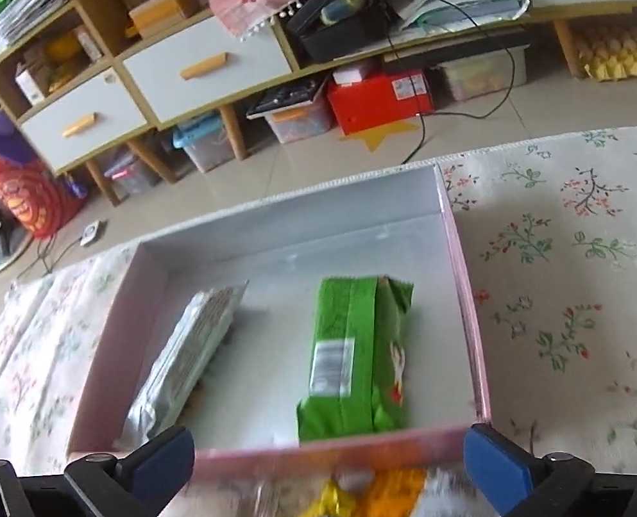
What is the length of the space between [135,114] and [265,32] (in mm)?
391

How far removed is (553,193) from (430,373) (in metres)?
0.171

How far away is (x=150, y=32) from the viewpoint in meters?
0.959

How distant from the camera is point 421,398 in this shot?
9.91 inches

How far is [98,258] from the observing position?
487 millimetres

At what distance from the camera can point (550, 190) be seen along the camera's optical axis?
327 millimetres

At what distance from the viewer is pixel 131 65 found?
1003mm

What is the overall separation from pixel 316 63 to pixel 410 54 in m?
0.205

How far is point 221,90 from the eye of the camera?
105.7 centimetres

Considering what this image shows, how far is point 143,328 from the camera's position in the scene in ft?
1.157

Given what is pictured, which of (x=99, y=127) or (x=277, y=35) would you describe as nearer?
(x=277, y=35)

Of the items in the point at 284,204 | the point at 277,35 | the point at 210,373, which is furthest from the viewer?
the point at 277,35

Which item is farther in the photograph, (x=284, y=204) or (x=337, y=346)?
(x=284, y=204)

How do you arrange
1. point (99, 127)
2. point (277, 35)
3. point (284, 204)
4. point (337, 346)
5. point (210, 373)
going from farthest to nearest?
point (99, 127), point (277, 35), point (284, 204), point (210, 373), point (337, 346)

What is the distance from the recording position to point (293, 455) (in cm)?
21.1

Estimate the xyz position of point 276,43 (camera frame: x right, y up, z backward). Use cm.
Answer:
(-9.3, 47.1, -97.1)

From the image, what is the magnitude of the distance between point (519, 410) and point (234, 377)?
0.182 meters

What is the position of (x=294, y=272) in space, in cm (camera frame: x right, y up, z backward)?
(-1.8, -1.0, -35.7)

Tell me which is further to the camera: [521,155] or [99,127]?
[99,127]

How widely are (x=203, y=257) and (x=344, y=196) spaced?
0.426ft

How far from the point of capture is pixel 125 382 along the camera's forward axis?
1.037ft

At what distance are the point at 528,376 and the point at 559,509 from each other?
0.621ft

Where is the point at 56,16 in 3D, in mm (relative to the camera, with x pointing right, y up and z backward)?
(-611, 589, -901)
